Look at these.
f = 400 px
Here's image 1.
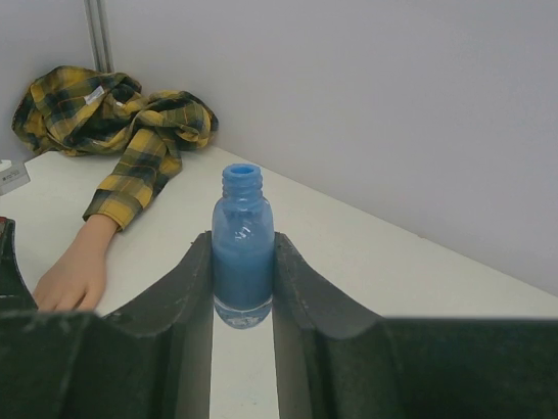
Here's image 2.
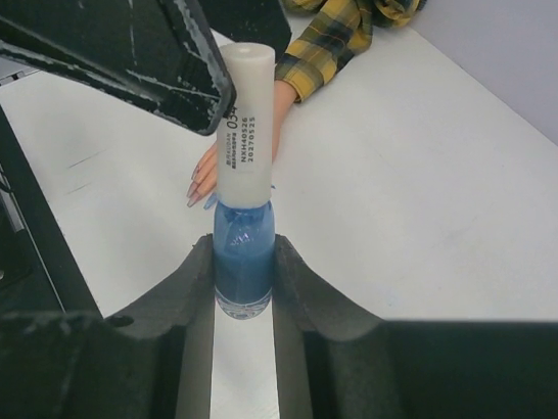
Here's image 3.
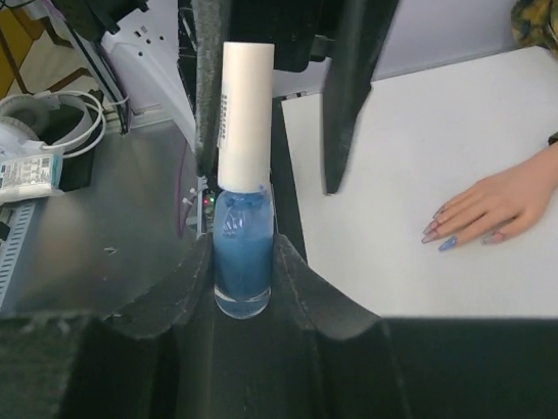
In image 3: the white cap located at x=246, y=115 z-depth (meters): 0.12
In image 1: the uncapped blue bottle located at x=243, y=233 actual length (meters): 0.05
